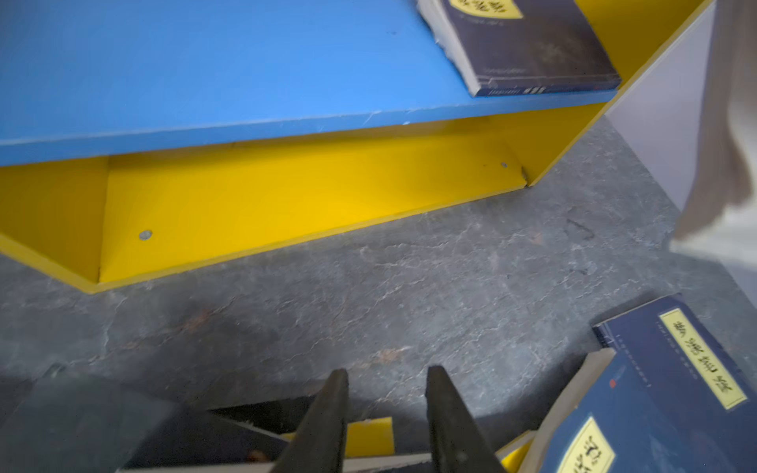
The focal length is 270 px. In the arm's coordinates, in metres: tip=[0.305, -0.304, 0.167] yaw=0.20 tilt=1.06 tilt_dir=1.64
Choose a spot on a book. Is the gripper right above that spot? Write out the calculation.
Book: pixel (519, 46)
Spot straight below the gripper: (341, 405)
Error right in the picture ≈ 0.121 m
Error up in the picture ≈ 0.246 m
Picture right, in the arm's axes = (cos(yaw), sin(yaw)) = (cos(0.20), sin(0.20)) = (0.980, 0.199)
Picture up, in the arm's axes = (-sin(yaw), cos(yaw)) = (-0.199, 0.980)
Move = error right × picture right + error up × picture up = 0.121 × (0.980, 0.199) + 0.246 × (-0.199, 0.980) = (0.070, 0.265) m
New position = tip + move = (0.305, -0.304) + (0.070, 0.265) = (0.375, -0.039) m
Distance to move = √(0.070² + 0.265²) = 0.274 m
Lined up (within 0.02 m)? 0.274 ≥ 0.02, so no
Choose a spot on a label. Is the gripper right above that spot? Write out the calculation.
Label: pixel (590, 455)
Spot straight below the gripper: (341, 405)
Error right in the picture ≈ 0.191 m
Error up in the picture ≈ -0.034 m
Picture right, in the arm's axes = (cos(yaw), sin(yaw)) = (cos(0.20), sin(0.20)) = (0.980, 0.199)
Picture up, in the arm's axes = (-sin(yaw), cos(yaw)) = (-0.199, 0.980)
Move = error right × picture right + error up × picture up = 0.191 × (0.980, 0.199) + (-0.034) × (-0.199, 0.980) = (0.194, 0.005) m
New position = tip + move = (0.305, -0.304) + (0.194, 0.005) = (0.499, -0.299) m
Distance to move = √(0.194² + 0.005²) = 0.194 m
Lined up (within 0.02 m)? 0.194 ≥ 0.02, so no
